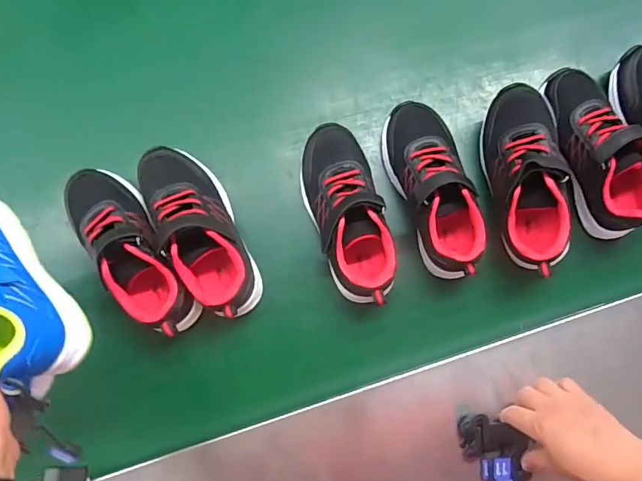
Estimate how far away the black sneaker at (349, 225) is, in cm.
48.8
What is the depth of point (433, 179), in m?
0.451
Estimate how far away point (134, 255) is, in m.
0.436
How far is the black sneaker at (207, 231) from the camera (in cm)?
48.1
